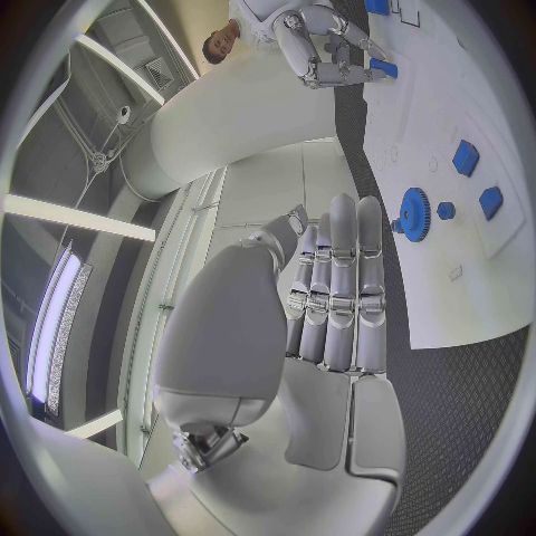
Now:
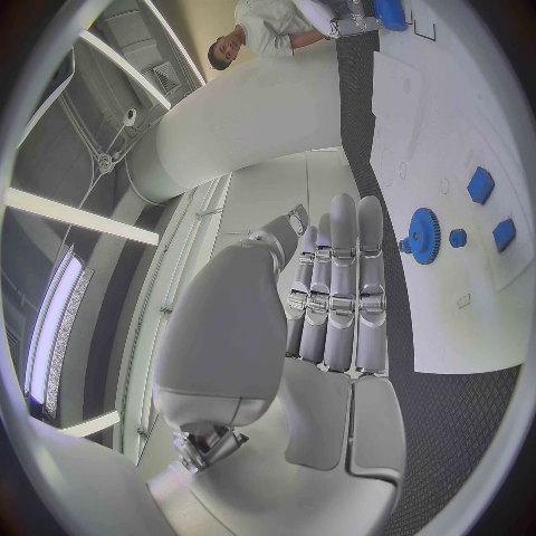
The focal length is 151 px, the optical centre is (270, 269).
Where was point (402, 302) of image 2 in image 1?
[397, 282]
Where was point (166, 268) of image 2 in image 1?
[164, 264]
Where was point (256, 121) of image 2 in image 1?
[250, 113]
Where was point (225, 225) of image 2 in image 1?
[221, 218]
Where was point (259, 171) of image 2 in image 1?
[255, 163]
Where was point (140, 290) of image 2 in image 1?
[138, 287]
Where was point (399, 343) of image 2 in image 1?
[395, 323]
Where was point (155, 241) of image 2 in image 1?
[152, 238]
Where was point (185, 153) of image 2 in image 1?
[180, 148]
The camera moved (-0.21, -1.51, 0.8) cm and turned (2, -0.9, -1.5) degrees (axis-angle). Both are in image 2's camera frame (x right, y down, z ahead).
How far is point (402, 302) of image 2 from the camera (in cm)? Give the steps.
In image 1: (397, 282)
Lens distortion: too large to triangulate
Depth ≈ 21.9 cm
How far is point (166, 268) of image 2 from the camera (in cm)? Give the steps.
In image 1: (164, 264)
Lens distortion: too large to triangulate
Depth ≈ 145.2 cm
